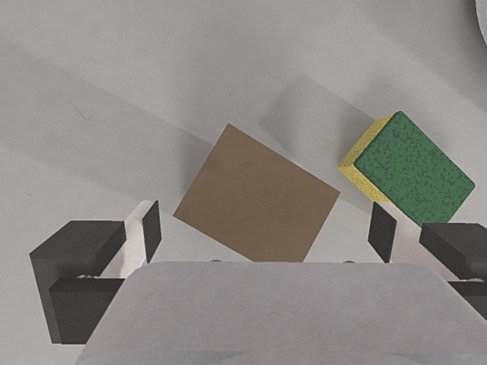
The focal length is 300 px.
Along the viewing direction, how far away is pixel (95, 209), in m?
Its depth is about 0.238 m.
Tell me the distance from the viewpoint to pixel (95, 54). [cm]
It's 24.1 cm away.
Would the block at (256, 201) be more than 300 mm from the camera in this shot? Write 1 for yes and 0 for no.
0
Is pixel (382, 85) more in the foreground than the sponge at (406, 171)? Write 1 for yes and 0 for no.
0
